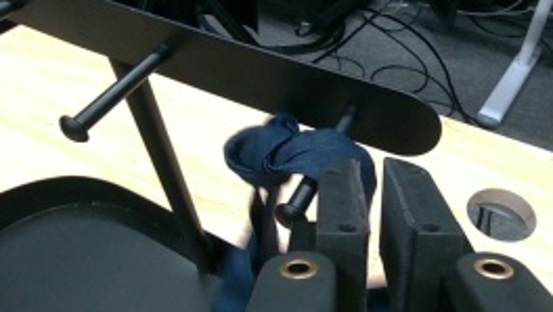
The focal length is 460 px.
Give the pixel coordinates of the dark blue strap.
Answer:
[294,153]

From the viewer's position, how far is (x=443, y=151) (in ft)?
1.19

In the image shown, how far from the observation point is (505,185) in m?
0.33

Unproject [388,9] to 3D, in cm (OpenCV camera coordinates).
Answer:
(45.4, -58.9, 182.5)

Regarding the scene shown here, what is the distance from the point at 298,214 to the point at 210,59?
0.07m

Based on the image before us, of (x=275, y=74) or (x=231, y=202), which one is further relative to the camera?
(x=231, y=202)

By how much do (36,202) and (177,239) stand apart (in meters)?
0.11

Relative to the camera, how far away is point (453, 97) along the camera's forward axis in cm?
141.2

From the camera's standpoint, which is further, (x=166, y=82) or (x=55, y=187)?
(x=166, y=82)

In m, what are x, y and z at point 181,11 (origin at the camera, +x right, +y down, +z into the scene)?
(-0.281, -0.435, 1.447)

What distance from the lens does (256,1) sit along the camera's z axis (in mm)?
1486

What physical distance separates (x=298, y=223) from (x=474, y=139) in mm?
323

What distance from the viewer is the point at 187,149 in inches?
15.45

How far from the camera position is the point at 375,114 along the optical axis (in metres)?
0.13

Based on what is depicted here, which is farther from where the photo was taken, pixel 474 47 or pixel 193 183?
pixel 474 47

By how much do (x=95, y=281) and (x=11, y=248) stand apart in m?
0.07

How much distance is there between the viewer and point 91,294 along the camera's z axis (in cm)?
29.9

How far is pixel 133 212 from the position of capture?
0.34m
